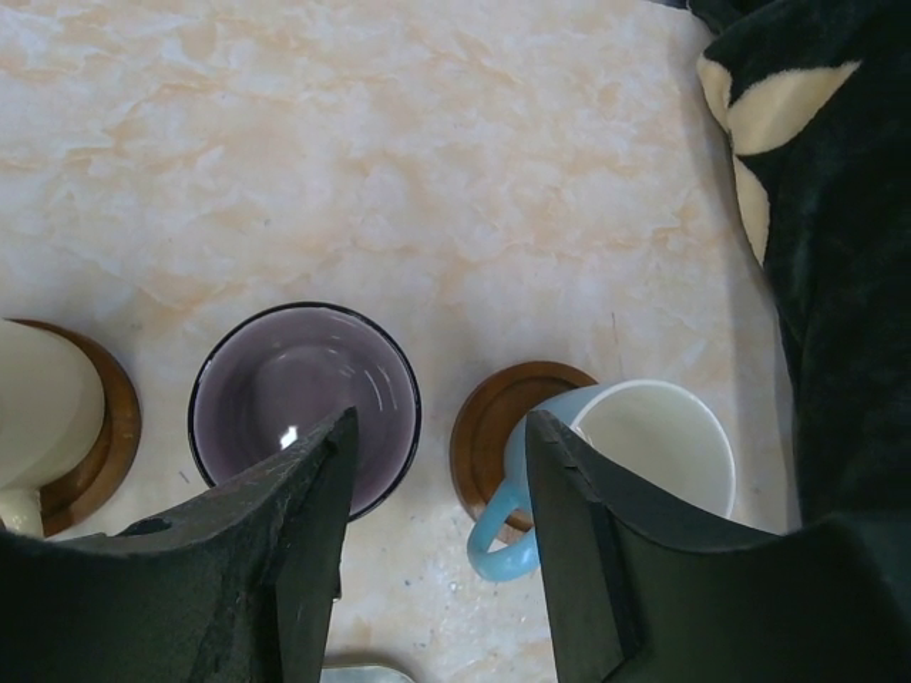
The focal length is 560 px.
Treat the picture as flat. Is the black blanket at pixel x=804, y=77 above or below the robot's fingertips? The black blanket at pixel x=804, y=77 appears above the robot's fingertips in the picture.
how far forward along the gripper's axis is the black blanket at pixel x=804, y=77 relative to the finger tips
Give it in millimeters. Something like 244 millimeters.
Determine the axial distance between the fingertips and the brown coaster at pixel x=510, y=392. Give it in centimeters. Approx. 10.7 centimeters.
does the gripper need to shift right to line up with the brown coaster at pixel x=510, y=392 Yes
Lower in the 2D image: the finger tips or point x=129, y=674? In the 2D image, point x=129, y=674 appears lower than the finger tips.
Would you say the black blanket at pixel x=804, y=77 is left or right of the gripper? Confirmed: right.
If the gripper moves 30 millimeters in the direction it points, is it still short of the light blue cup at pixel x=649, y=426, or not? Yes
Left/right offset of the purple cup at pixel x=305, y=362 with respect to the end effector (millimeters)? 75 millimeters left, more or less.
